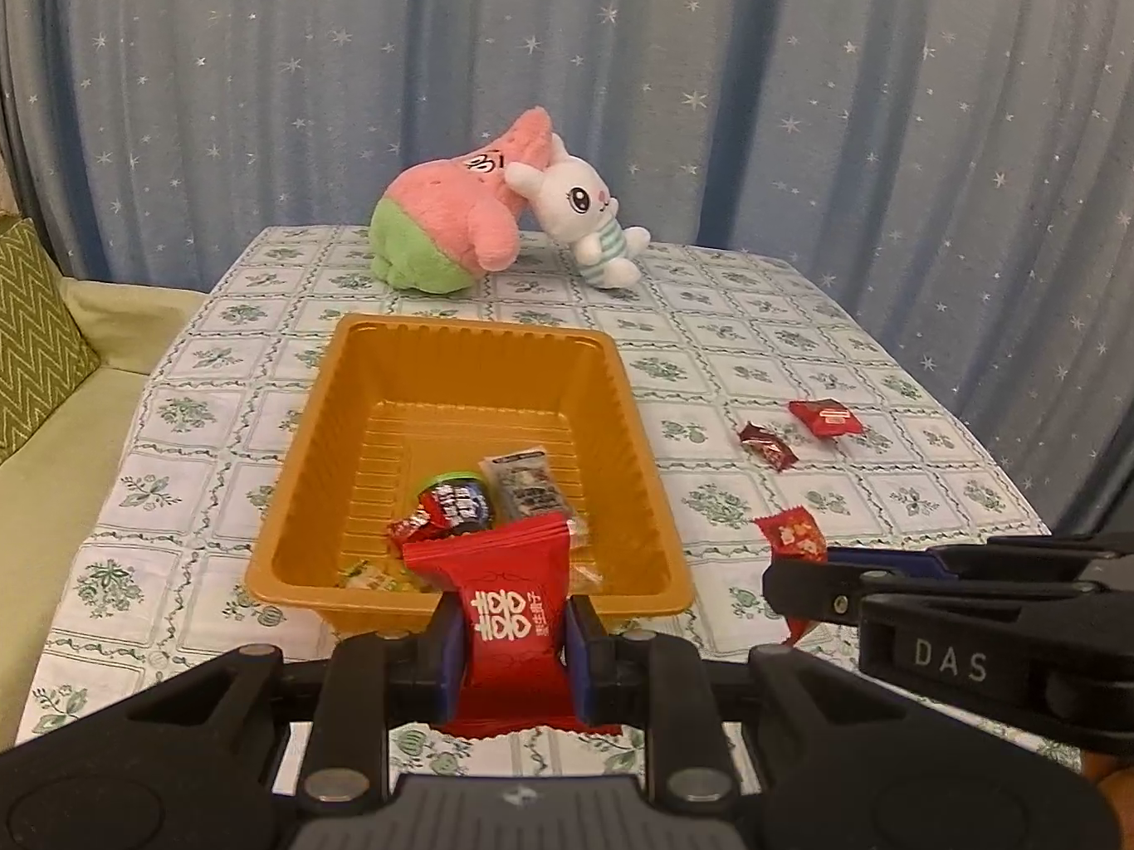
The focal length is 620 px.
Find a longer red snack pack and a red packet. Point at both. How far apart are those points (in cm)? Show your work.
Longer red snack pack: pixel (510, 574), depth ≈ 14.9 cm
Red packet: pixel (791, 533), depth ≈ 19.8 cm
Gap across the image ≈ 9.6 cm
Depth gap = 19.8 - 14.9 = 4.9 cm
Total distance = √(gap across the image² + depth gap²) = √(9.6² + 4.9²) = 10.8 cm
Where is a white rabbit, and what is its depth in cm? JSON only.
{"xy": [574, 207], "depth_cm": 60.7}
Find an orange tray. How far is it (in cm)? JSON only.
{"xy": [408, 398], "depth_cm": 47.7}
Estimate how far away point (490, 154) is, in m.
0.614
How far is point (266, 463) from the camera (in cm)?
41.0
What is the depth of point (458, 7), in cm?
76.3
